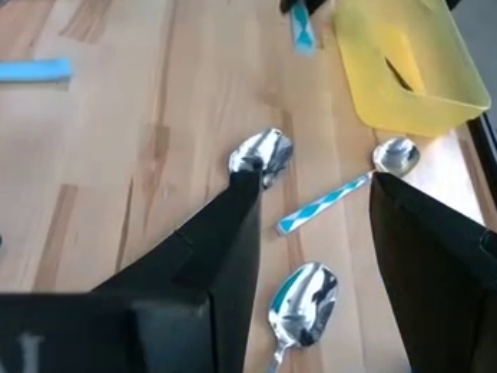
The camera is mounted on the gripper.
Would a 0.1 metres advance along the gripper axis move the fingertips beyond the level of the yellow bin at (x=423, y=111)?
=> Nope.
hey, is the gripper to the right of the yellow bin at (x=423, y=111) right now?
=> Nope.
